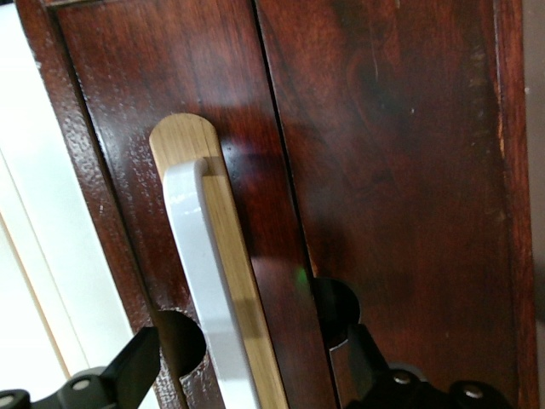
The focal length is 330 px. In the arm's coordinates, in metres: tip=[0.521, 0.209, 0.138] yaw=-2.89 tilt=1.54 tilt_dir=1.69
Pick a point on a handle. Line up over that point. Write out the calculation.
Handle: pixel (200, 281)
Going straight down, the gripper lands at: (311, 302)
Gap right in the image ≈ -0.027 m
Gap up in the image ≈ 0.034 m
Image right, in the arm's axes = (cos(yaw), sin(yaw)) = (cos(-2.89), sin(-2.89)) = (-0.969, -0.249)
Image up, in the arm's axes = (-sin(yaw), cos(yaw)) = (0.249, -0.969)
Move = gap right * image right + gap up * image up = -0.027 * (-0.969, -0.249) + 0.034 * (0.249, -0.969) = (0.035, -0.026) m
Target = tip + move = (0.521, 0.209) + (0.035, -0.026) = (0.556, 0.183) m
Distance to move = sqrt(0.035^2 + (-0.026)^2) = 0.044 m
Lined up already (within 0.02 m)? 0.044 >= 0.02, so no
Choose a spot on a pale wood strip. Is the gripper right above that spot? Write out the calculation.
Pale wood strip: pixel (243, 281)
Going straight down, the gripper lands at: (311, 302)
Gap right in the image ≈ -0.017 m
Gap up in the image ≈ 0.002 m
Image right, in the arm's axes = (cos(yaw), sin(yaw)) = (cos(-2.89), sin(-2.89)) = (-0.969, -0.249)
Image up, in the arm's axes = (-sin(yaw), cos(yaw)) = (0.249, -0.969)
Move = gap right * image right + gap up * image up = -0.017 * (-0.969, -0.249) + 0.002 * (0.249, -0.969) = (0.017, 0.002) m
Target = tip + move = (0.521, 0.209) + (0.017, 0.002) = (0.538, 0.211) m
Distance to move = sqrt(0.017^2 + 0.002^2) = 0.017 m
Lined up (within 0.02 m)? 0.017 < 0.02, so yes
